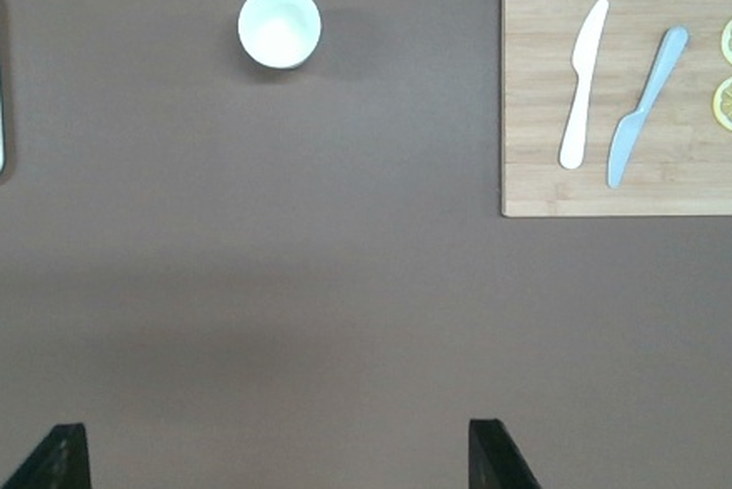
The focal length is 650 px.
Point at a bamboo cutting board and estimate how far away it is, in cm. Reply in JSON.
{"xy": [689, 166], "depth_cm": 65.5}
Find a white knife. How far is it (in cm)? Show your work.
Location: (586, 54)
Opposite edges: (567, 167), (595, 2)
Size in pixels = sqrt((595 - 567)**2 + (167 - 2)**2) = 167 px
Actual size ~ 16.9 cm
Distance from the camera = focal length * actual size / size in pixels = 650 * 16.9 / 167 = 65.8 cm
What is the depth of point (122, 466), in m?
0.706
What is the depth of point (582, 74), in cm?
65.2
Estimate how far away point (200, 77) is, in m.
0.682
